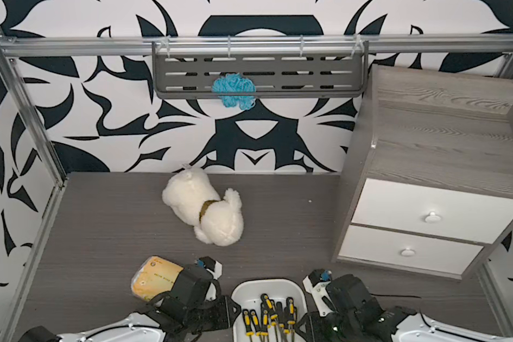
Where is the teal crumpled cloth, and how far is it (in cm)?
(236, 89), 92.8 cm
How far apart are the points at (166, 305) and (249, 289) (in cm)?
26.2
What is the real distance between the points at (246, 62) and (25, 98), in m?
0.563
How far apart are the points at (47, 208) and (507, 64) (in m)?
1.268
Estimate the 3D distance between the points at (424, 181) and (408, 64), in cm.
39.4
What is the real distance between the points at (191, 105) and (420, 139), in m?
0.574
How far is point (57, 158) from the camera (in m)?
1.212
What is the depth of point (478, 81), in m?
0.861
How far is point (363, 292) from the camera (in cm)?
70.6
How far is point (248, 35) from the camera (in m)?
0.953
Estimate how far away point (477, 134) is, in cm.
87.2
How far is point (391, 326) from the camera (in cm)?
64.1
